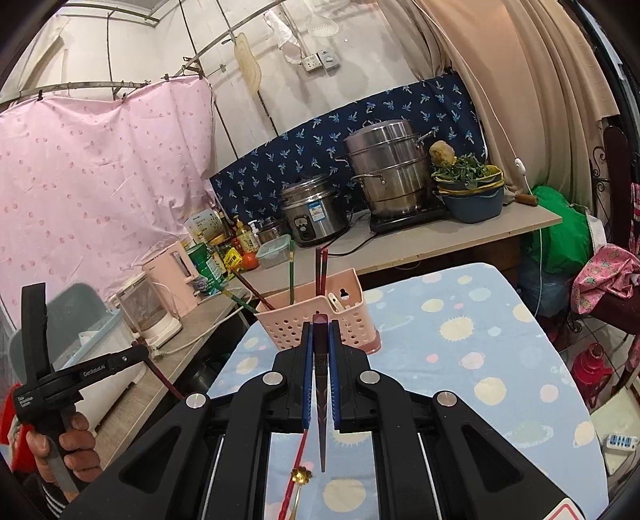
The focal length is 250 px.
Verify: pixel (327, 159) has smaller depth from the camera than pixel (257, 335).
no
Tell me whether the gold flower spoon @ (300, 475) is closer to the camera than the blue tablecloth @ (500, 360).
yes
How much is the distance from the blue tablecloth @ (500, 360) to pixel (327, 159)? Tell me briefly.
The distance separating the blue tablecloth @ (500, 360) and pixel (327, 159) is roughly 1.094m.
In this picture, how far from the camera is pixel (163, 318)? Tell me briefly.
The estimated depth of pixel (163, 318) from the camera is 0.685m.
